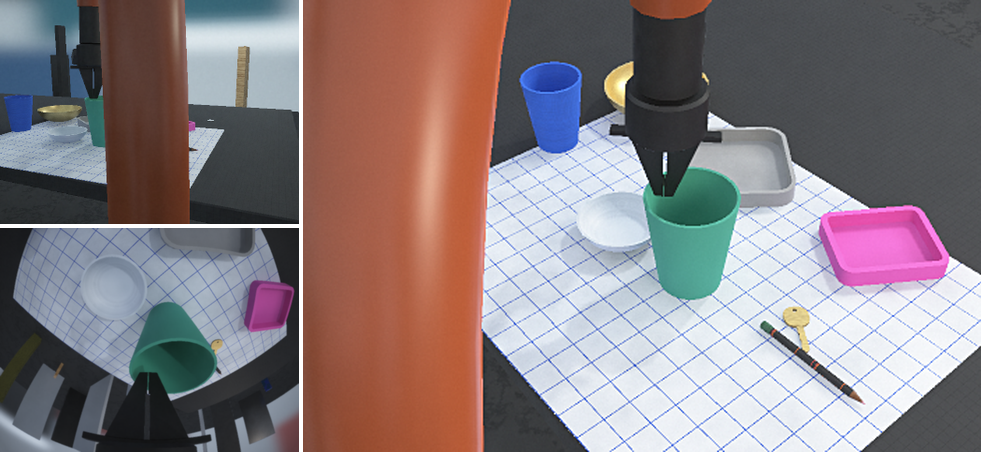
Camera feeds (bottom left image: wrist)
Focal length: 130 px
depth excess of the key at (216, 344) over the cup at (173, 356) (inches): 1.7
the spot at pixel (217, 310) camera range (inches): 7.6
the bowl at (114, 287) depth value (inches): 6.9
